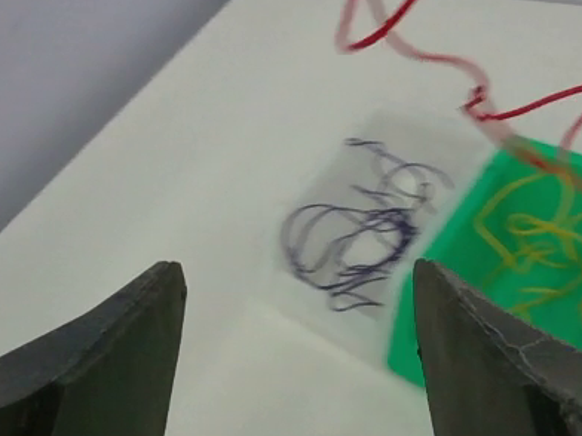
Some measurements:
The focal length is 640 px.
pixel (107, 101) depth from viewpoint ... 0.81m
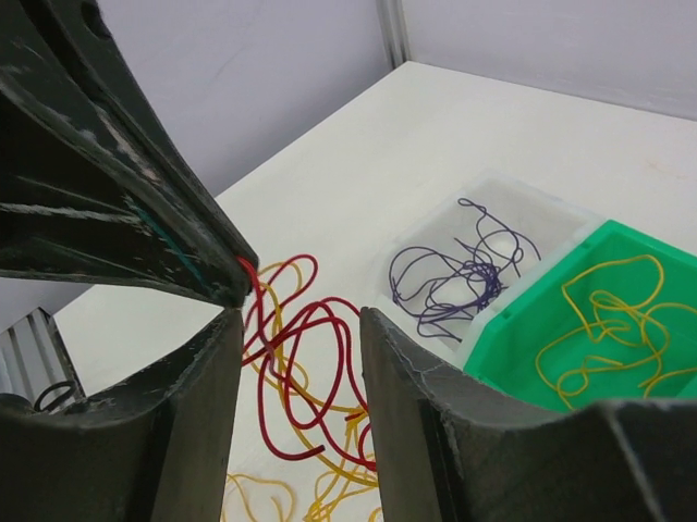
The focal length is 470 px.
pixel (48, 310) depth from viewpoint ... 0.64m
